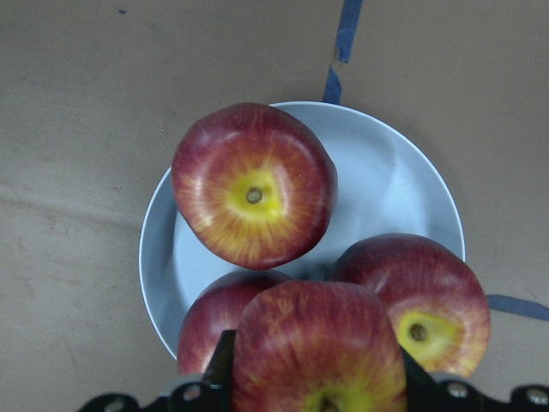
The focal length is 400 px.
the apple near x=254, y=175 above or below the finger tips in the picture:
above
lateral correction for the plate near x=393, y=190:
right
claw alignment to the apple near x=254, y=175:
left by 2.1 centimeters and up by 7.0 centimeters
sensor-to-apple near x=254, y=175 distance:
16.4 centimeters
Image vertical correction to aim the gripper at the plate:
up
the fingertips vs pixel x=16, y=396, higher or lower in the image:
higher
